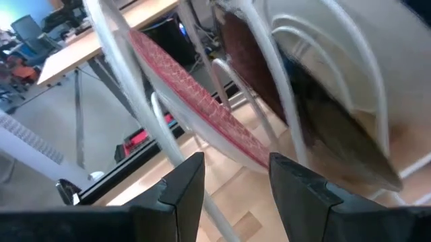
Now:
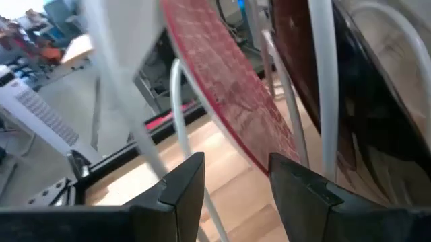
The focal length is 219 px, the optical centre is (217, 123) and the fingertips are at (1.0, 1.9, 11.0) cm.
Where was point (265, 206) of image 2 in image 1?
[245, 214]
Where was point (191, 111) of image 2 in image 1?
[173, 126]
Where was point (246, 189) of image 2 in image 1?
[228, 200]
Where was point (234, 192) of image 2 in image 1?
[219, 203]
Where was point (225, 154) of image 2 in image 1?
[211, 164]
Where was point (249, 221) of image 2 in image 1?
[235, 228]
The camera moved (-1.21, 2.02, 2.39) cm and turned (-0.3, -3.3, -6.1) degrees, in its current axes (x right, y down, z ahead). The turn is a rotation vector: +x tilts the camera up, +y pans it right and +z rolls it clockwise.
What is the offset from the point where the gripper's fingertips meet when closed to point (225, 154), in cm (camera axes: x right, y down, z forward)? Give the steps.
In image 1: (211, 164)
Lens distortion: small
Without the rotation = (211, 164) rotated by (0.3, 3.3, 6.1) degrees = (219, 163)
Disparity in y = 163 - 154 = 9 px, too small to triangulate
Depth ~ 28.5 cm
Right of the camera = (x - centre x) * depth / focal length = (225 - 217) * 28.5 / 219 = 1.0 cm
Down from the camera = (y - centre y) * depth / focal length = (154 - 123) * 28.5 / 219 = 4.0 cm
From the fingertips = (right, down, depth) - fingertips = (1.0, 4.0, 28.5) - (1.0, 1.9, 11.0) = (0.0, 2.1, 17.5) cm
Between the fingers? no
